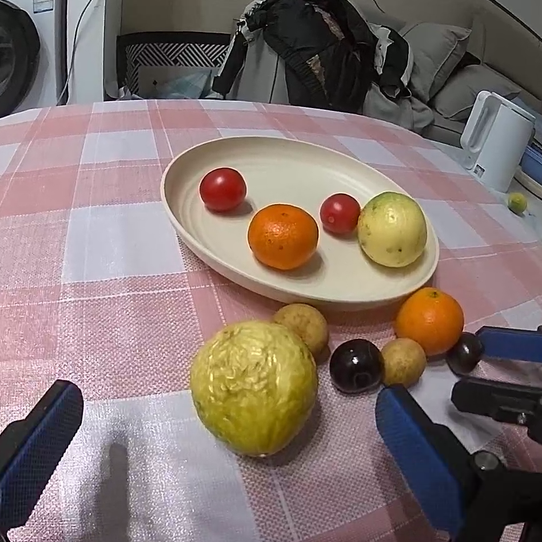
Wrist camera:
If you trim the photo inward from its left edge, which gets cut off first, the white kettle or the dark plum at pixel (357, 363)?
a) the dark plum b) the white kettle
a)
If the white kettle and the round orange at pixel (283, 234) swapped places, would the white kettle look smaller to the camera afterward?
a) no b) yes
a)
If the dark plum were shoved to the right across the picture, would it head toward the middle or the edge?
a) the middle b) the edge
b)
When the white kettle is pulled away from the round orange at pixel (283, 234), which side of the white kettle goes last, right or left?
a) right b) left
b)
If the camera faces along -z, as in OpenGL, which would have the larger z coordinate, the dark plum or the white kettle?
a) the white kettle b) the dark plum
b)
